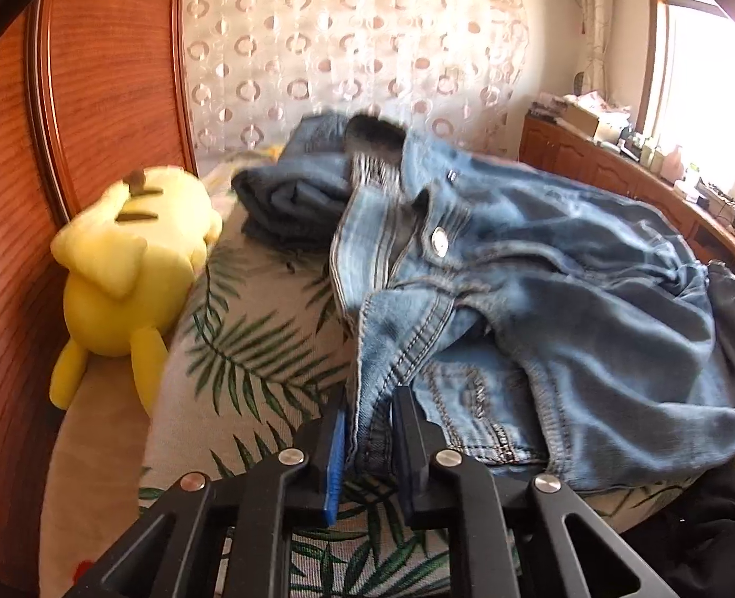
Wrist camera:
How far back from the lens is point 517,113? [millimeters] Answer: 1810 mm.
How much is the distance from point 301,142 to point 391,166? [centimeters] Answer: 13.2 cm.
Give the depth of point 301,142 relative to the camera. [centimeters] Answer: 34.0 cm.
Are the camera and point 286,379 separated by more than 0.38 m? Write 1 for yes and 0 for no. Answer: 0
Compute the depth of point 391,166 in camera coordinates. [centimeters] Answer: 27.4 cm.
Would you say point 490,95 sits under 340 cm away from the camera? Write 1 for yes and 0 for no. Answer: 1
